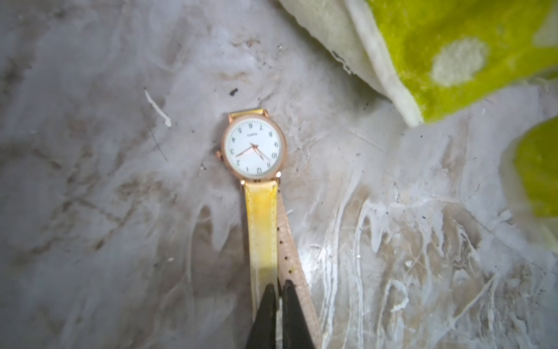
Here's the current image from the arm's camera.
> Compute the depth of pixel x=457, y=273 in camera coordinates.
13.9 cm
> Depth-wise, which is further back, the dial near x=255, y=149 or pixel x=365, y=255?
Pixel x=365, y=255
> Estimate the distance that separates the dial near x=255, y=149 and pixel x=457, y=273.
16.6 cm
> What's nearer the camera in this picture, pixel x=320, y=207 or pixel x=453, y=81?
Pixel x=453, y=81
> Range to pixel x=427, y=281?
13.0 cm
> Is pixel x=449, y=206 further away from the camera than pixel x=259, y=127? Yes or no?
Yes
